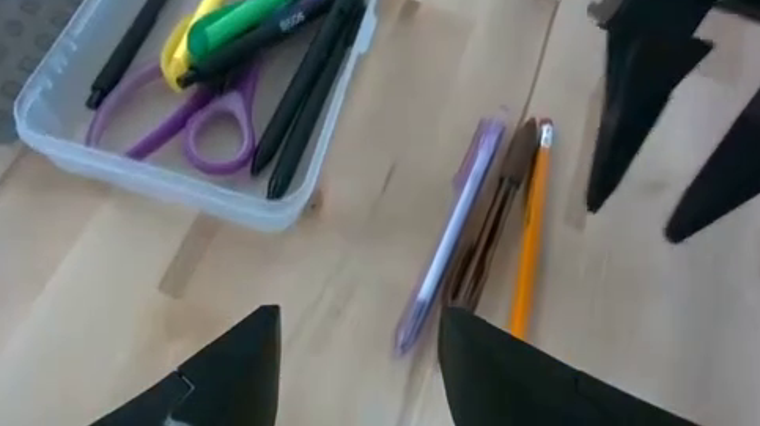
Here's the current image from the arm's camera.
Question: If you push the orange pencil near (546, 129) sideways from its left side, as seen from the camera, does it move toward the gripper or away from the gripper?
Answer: away from the gripper

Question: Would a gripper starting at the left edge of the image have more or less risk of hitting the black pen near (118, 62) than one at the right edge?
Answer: more

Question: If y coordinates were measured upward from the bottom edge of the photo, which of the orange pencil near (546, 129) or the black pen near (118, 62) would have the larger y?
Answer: the black pen

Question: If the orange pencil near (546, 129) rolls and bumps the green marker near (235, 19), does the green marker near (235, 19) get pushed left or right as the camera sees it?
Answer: left

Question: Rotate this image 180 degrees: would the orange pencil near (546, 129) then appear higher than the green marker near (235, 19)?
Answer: yes

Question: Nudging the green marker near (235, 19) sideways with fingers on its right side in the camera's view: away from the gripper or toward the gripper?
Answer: away from the gripper

